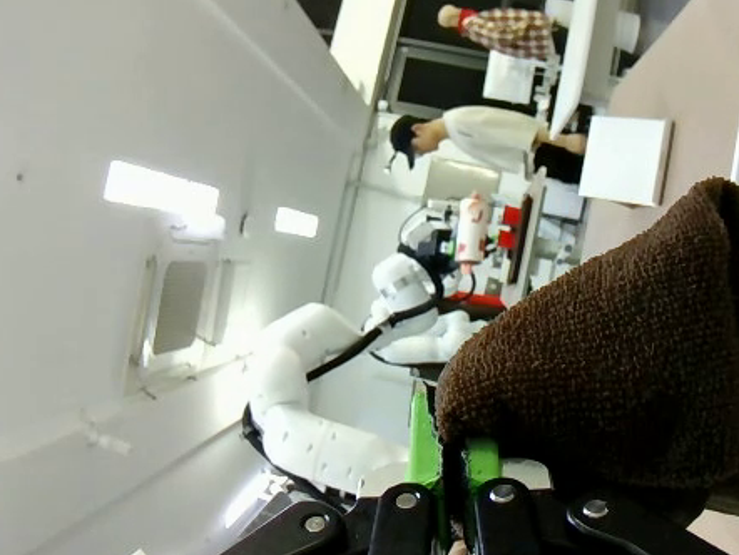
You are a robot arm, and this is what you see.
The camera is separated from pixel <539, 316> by 0.4 feet.
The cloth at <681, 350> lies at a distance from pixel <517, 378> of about 0.1 feet.
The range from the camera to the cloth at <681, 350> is 0.4 feet.
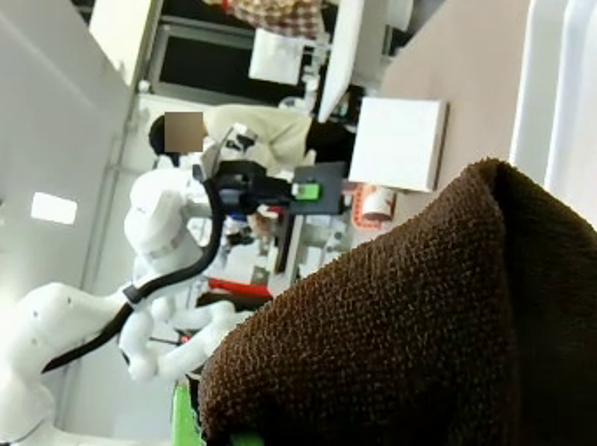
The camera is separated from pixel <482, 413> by 0.4 feet.
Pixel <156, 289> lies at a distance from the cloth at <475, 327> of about 3.1 feet.
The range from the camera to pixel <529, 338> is 0.4 feet.
